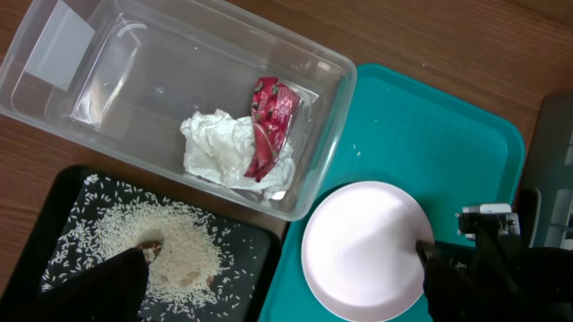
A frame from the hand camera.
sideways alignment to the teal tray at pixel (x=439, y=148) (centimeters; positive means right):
22.5
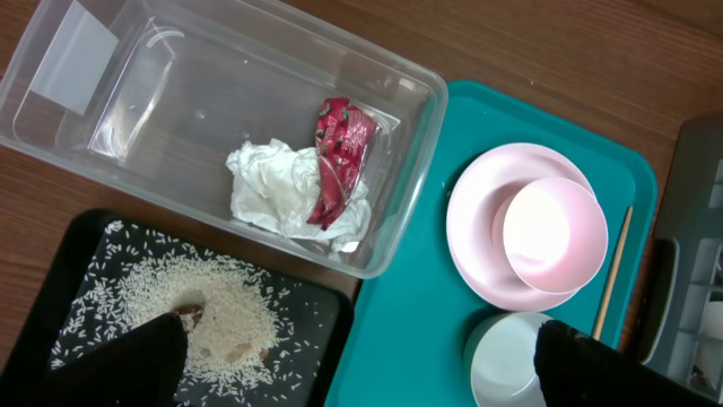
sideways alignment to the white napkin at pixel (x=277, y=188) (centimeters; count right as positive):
-7.9
